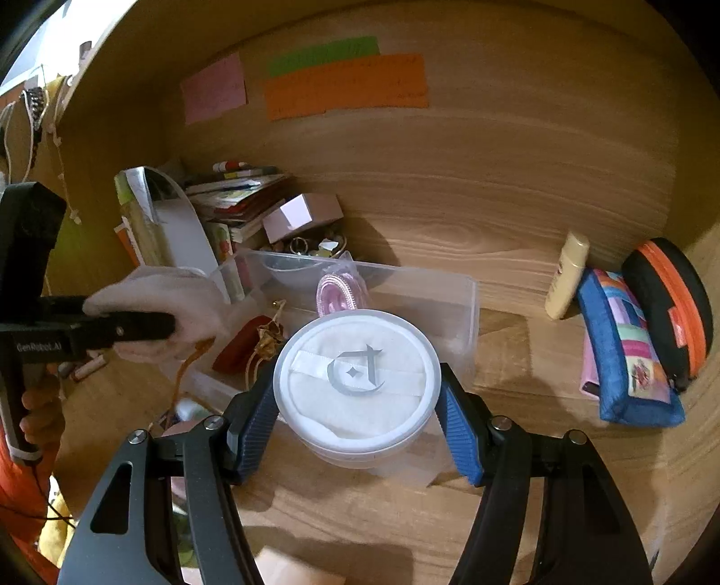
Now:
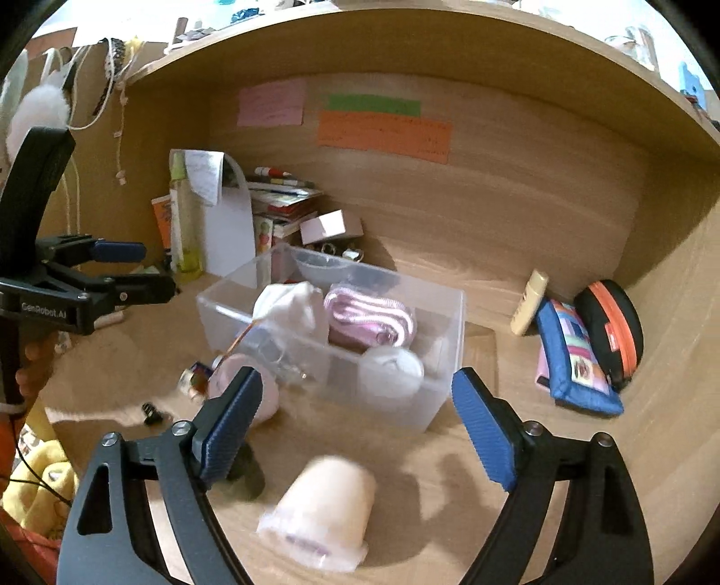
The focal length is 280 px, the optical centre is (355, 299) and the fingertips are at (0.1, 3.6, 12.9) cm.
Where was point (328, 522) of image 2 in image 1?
out of view
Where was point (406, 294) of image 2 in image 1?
[402, 287]
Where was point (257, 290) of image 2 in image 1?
[231, 306]
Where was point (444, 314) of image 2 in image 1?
[453, 309]
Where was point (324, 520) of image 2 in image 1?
out of view
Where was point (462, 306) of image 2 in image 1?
[474, 297]
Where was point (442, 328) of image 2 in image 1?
[452, 330]
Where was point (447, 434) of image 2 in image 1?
[454, 487]
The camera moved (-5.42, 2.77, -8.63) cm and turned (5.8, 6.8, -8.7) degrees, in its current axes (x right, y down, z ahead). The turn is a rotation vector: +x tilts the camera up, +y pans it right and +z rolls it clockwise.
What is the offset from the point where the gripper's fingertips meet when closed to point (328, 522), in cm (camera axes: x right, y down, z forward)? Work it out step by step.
Match in image 1: out of view, so can't triangulate
Estimated depth ≈ 11.2 cm
Right of the camera ≈ -1.4 cm
Down from the camera ≈ 11.7 cm
Offset = (right, down, depth) - fingertips = (-1.4, 11.7, 11.2) - (0.1, 3.6, 12.9) = (-1.5, 8.1, -1.7) cm
Would closing now pinch that exact spot? no
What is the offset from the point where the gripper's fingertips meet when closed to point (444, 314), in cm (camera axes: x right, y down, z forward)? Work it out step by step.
Match in image 1: (453, 309)
Lens distortion: small
With the camera's turn undone = (453, 309) rotated by (-5.8, -6.8, 8.7) degrees = (413, 349)
Shift in y = 349 - 314 = 35 px
Pixels from centre = 349 - 299 = 50 px
Depth = (focal length · move down - pixels from centre · move ahead) / shift = (280 · 2.77 - 50 · (-8.63)) / 35 = (775.6 - (-431.5)) / 35 = 1207.1 / 35 = 34.5 cm
Right of the camera ≈ 11.4 cm
Down from the camera ≈ 1.9 cm
Offset = (right, down, depth) - fingertips = (11.4, 1.9, 34.5) - (0.1, 3.6, 12.9) = (11.3, -1.7, 21.6) cm
Would closing now pinch that exact spot? no
